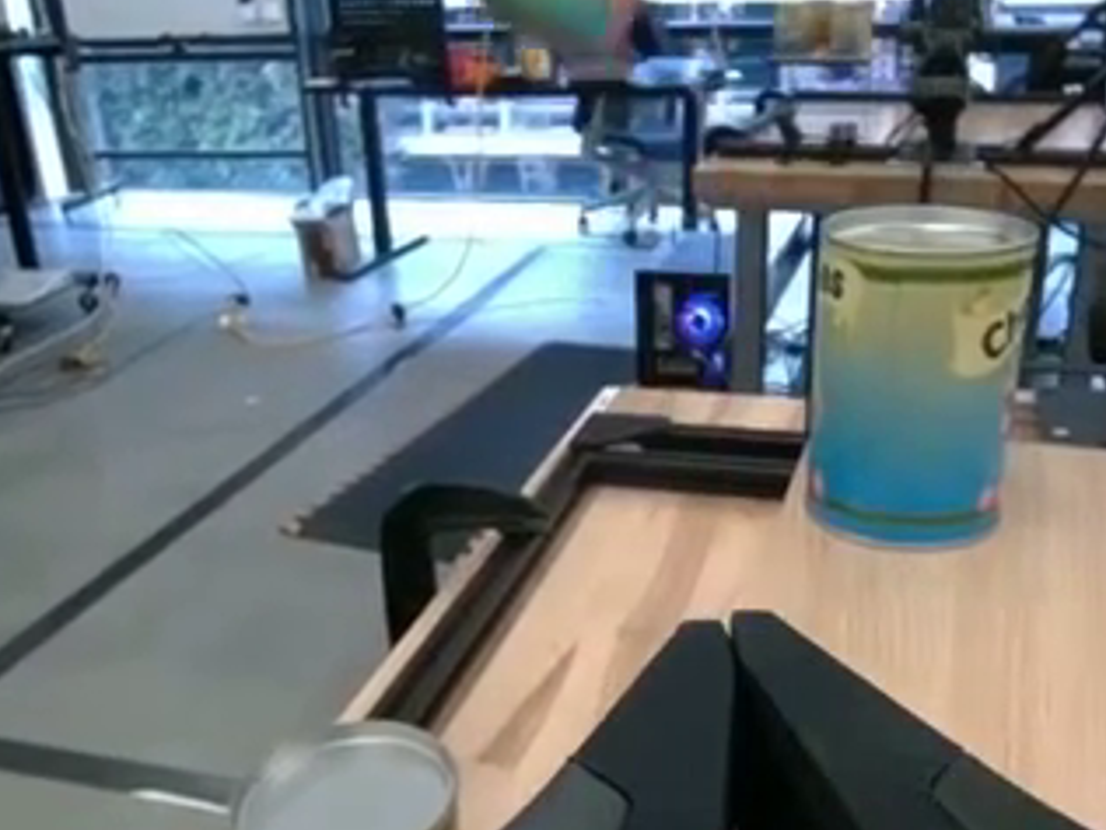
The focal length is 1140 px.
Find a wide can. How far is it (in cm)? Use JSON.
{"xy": [922, 369], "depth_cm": 34.4}
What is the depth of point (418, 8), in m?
4.06
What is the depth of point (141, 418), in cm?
320.8
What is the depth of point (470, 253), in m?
4.86
